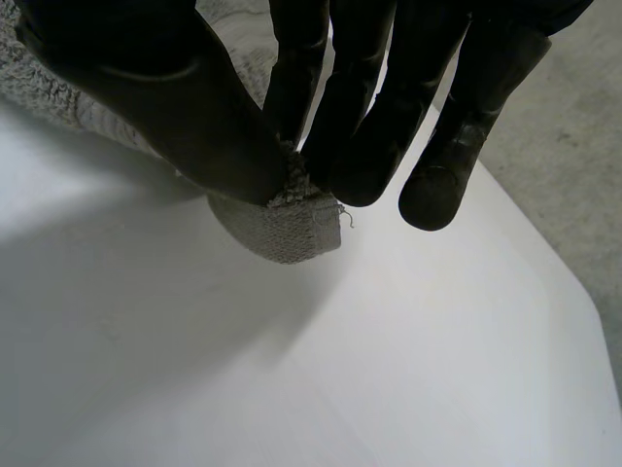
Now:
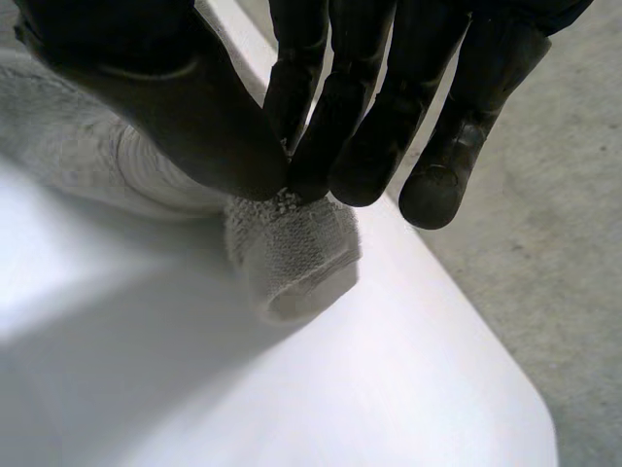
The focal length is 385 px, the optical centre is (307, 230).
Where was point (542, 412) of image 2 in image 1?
[587, 300]
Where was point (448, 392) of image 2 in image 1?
[504, 261]
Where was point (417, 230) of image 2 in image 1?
hidden
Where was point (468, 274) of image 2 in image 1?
[511, 171]
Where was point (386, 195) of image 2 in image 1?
hidden
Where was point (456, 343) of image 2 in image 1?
[505, 227]
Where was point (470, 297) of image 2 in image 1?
[513, 194]
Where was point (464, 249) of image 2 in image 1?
[506, 145]
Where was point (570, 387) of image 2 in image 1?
[616, 277]
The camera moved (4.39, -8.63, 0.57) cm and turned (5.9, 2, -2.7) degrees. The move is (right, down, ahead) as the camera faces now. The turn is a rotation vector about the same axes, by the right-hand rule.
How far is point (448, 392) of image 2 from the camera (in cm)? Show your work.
Same point in image 1: (504, 261)
Lens distortion: small
Corrected for the turn = (504, 261) rotated by (-5.9, -2, 2.7) degrees = (487, 309)
Disparity in y = 309 - 392 = -83 px
Pixels from centre = 309 - 230 = 79 px
Depth = (focal length * move down - pixels from centre * move ahead) / disparity = (385 * (-8.63) - 79 * 0.57) / (-83) = (-3322.55 - 45.03) / (-83) = -3367.58 / (-83) = 40.6 cm
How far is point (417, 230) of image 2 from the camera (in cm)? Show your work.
Same point in image 1: hidden, so can't triangulate
Depth ≈ 62.5 cm
